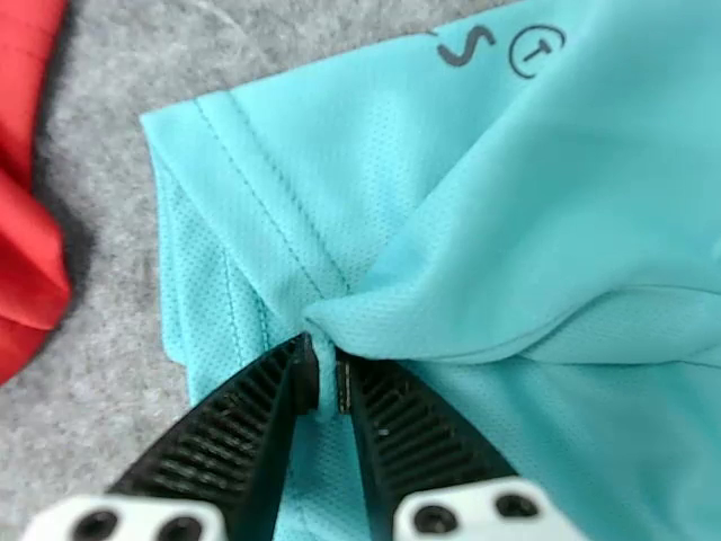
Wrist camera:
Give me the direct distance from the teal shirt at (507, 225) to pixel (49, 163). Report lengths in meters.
0.111 m.
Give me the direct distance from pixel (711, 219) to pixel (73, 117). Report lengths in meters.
0.152 m.
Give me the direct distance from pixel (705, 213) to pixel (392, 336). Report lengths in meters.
0.078 m.
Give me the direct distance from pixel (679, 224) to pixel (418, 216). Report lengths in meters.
0.061 m.
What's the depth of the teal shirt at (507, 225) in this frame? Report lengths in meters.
0.116 m.
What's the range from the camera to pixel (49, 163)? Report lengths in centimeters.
12.6 cm.
